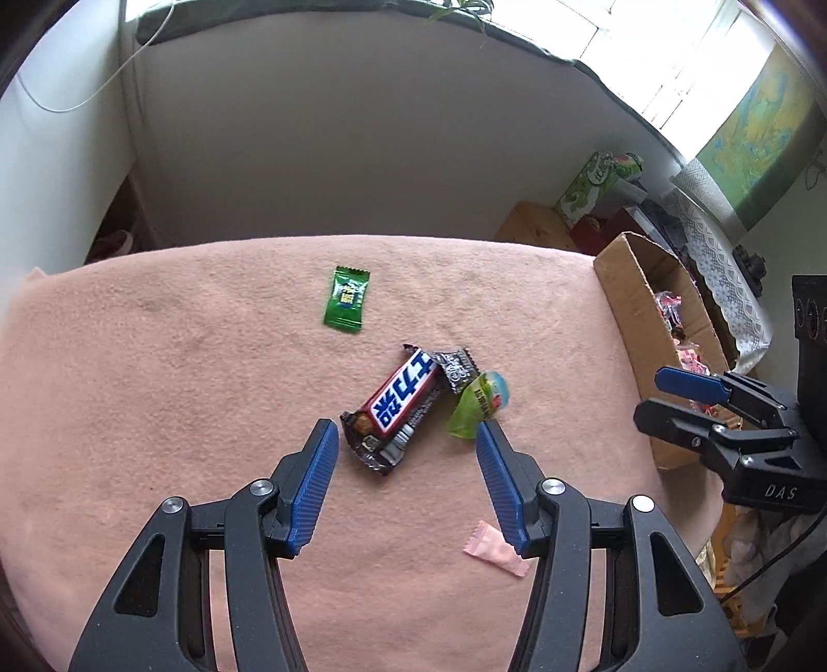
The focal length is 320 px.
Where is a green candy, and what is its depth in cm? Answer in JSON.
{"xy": [342, 314], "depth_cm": 20.3}
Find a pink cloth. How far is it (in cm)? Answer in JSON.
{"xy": [153, 376], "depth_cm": 15.1}
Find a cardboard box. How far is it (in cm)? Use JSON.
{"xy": [633, 266], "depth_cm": 26.1}
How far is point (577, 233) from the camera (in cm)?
78.3
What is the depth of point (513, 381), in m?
0.224
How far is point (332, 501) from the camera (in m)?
0.156
